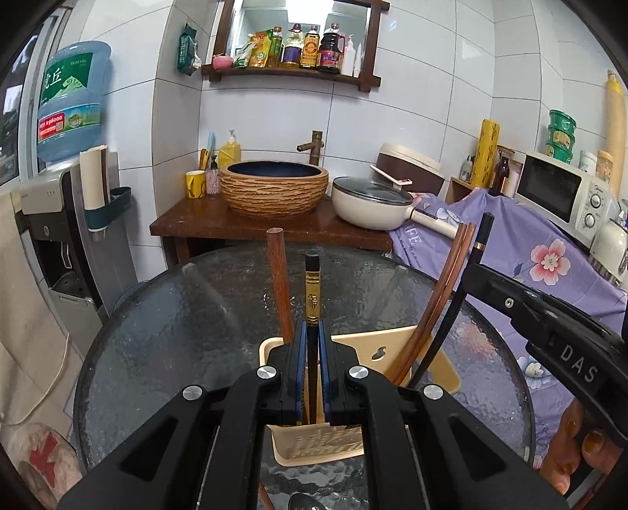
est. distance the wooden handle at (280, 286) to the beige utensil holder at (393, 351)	139 millimetres
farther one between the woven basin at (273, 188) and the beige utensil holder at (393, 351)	the woven basin
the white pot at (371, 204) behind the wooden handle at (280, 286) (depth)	571 millimetres
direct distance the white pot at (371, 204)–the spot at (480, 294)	610 millimetres
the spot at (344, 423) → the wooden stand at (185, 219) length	798 millimetres
